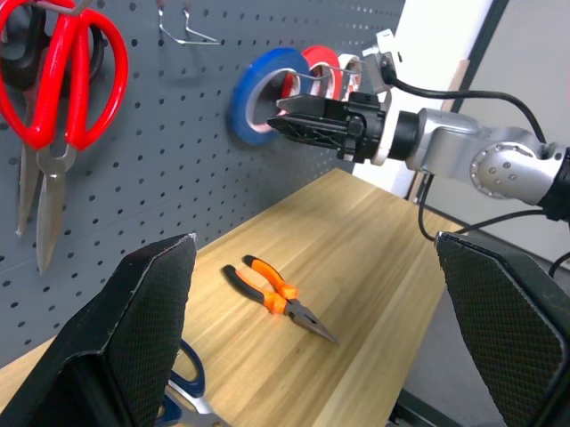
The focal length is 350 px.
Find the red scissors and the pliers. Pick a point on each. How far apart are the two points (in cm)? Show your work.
Red scissors: pixel (69, 39), depth ≈ 18.5 cm
Pliers: pixel (281, 302), depth ≈ 39.3 cm
Difference across the image ≈ 22.2 cm
Depth difference = 39.3 - 18.5 = 20.8 cm
Distance = √(difference across the image² + depth difference²) = √(22.2² + 20.8²) = 30.4 cm
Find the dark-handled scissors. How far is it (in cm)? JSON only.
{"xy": [191, 389], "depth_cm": 30.1}
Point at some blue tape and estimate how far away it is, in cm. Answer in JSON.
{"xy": [281, 58], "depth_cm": 38.2}
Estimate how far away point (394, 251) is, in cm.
52.9
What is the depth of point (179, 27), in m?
0.285
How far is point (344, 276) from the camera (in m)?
0.462
